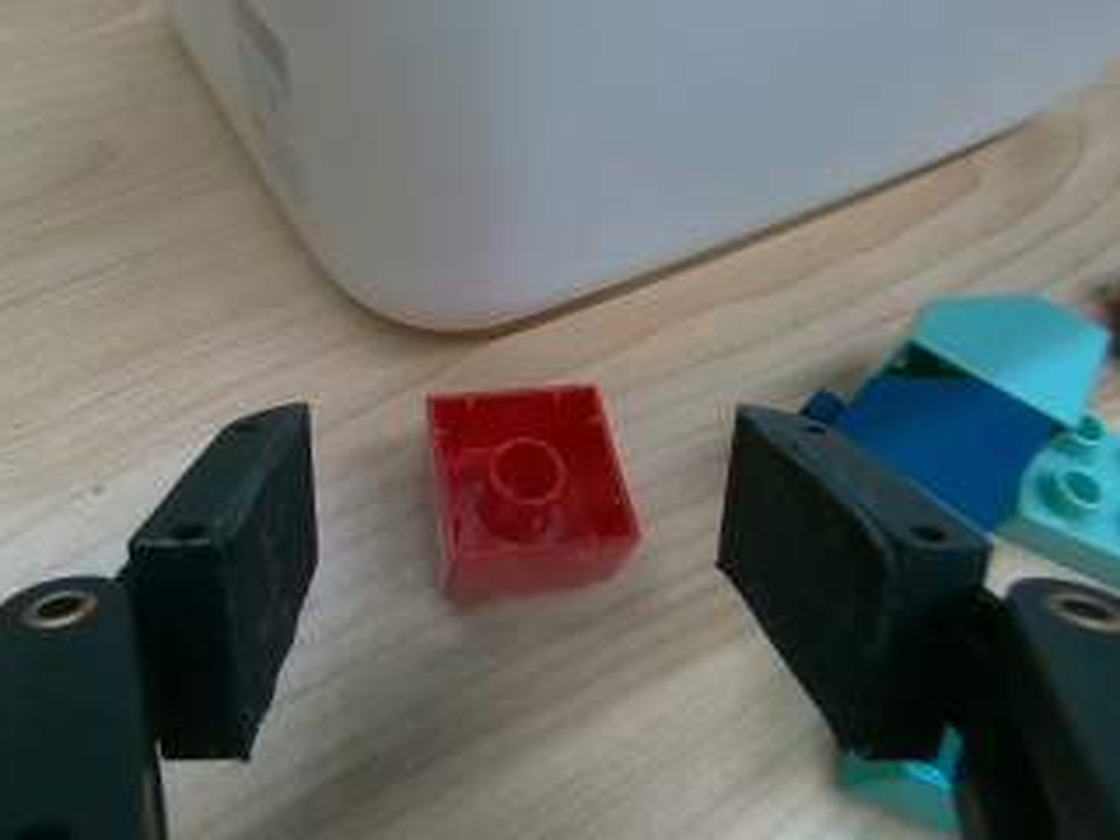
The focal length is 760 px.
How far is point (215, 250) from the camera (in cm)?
17.9
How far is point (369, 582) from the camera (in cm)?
14.0
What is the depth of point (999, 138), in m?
0.230
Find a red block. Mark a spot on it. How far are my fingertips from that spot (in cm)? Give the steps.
Where the fingertips would meet: pixel (514, 471), depth ≈ 11.4 cm
Red block: pixel (526, 477), depth ≈ 13.9 cm
Ahead = object depth - fingertip depth = 13.9 - 11.4 = 2.5 cm
Right of the fingertips ≈ 0.4 cm
Down from the fingertips ≈ 0.3 cm
Straight-line distance = √(ahead² + right² + down²) = √(2.5² + 0.4² + 0.3²) = 2.5 cm
